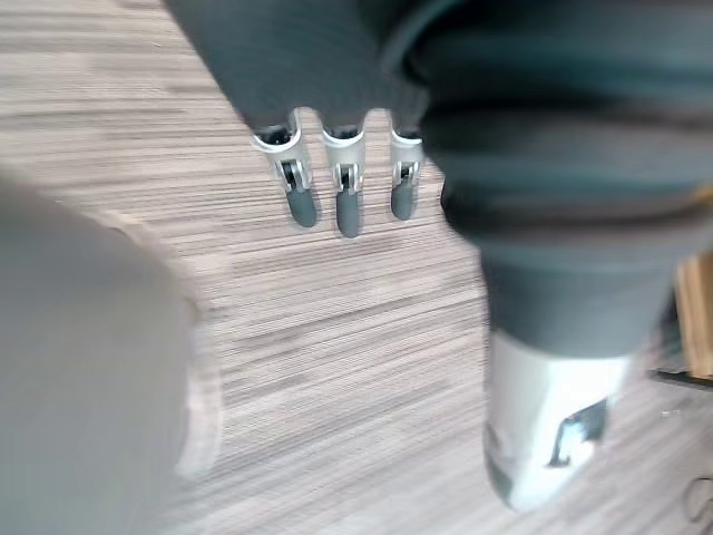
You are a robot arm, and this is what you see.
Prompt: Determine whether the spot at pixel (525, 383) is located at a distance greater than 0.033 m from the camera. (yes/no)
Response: Yes.

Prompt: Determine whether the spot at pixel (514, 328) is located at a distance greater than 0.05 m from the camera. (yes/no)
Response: Yes.

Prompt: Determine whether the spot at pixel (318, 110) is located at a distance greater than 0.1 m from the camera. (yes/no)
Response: No.

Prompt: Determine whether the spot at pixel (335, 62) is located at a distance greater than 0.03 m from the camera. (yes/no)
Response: Yes.

